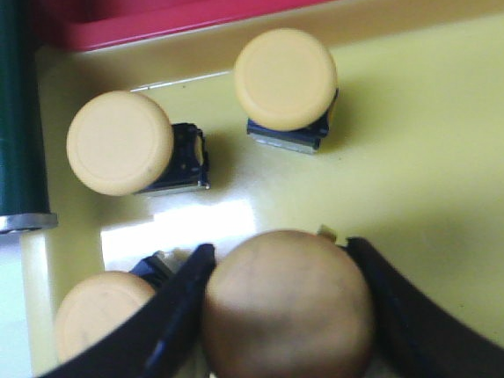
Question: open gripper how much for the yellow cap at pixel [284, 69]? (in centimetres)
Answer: Around 3.7 cm

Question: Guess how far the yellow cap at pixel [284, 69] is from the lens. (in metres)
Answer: Around 0.158 m

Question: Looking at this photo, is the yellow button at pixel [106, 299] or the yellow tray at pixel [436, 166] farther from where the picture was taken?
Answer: The yellow tray

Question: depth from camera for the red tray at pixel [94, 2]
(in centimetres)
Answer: Around 25.0 cm

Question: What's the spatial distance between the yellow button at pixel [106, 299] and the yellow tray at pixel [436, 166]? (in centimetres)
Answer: Around 16.6 cm

